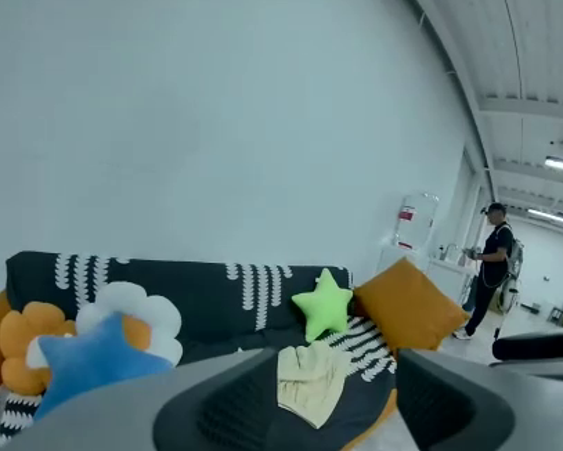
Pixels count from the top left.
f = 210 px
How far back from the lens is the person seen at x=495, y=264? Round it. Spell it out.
one hundred fifty-six centimetres
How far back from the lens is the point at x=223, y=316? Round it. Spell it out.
seventy-seven centimetres
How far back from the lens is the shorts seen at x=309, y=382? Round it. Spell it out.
fifty-five centimetres
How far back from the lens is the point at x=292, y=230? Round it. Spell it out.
ninety-nine centimetres
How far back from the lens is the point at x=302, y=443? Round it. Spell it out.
thirty-six centimetres
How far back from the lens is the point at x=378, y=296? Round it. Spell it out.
ninety-six centimetres
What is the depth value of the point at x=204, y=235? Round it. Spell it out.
eighty centimetres
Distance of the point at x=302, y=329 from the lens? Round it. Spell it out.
eighty-nine centimetres
